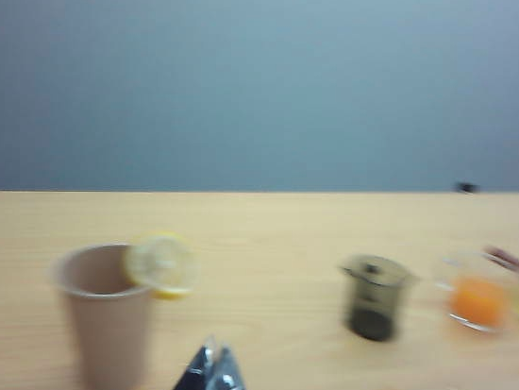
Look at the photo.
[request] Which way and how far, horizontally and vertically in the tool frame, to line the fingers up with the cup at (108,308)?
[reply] Go 0.089 m to the left and 0.126 m down.
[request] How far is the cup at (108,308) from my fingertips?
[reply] Estimated at 0.214 m.
